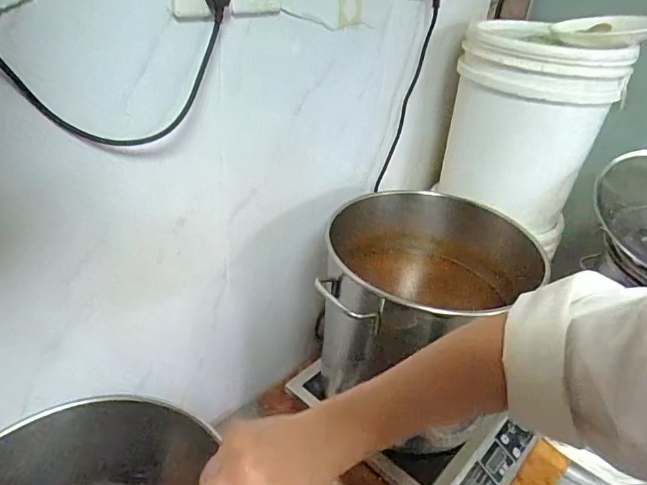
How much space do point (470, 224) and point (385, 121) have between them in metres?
0.353

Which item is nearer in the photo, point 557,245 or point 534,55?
point 534,55

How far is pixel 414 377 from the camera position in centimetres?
37.2

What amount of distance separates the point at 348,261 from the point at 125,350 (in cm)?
45.3

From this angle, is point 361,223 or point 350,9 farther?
point 361,223

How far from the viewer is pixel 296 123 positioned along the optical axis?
0.997m

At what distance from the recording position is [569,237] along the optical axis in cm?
106.9

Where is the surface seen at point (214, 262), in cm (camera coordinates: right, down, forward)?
(-19.8, 3.6, 84.6)

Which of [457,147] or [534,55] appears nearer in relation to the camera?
[534,55]

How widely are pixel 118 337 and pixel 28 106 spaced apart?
0.400 m

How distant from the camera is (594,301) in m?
0.348

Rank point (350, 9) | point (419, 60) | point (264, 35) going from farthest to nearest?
point (419, 60) → point (350, 9) → point (264, 35)

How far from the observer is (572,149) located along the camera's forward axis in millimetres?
1099

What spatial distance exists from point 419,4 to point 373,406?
2.735ft

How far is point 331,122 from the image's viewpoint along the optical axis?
103.9 centimetres

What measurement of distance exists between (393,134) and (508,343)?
90.4 cm

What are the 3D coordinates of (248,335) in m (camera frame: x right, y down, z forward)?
(-0.165, 0.205, 1.027)

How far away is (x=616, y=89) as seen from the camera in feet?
2.988

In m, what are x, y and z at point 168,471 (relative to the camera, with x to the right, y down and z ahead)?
(-0.178, 0.262, 0.535)

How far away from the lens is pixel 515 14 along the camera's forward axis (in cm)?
123.6

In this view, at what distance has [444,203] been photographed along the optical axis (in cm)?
93.2

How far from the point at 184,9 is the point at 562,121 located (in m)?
0.848

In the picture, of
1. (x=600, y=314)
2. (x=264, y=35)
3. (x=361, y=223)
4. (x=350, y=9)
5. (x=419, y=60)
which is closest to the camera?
(x=600, y=314)
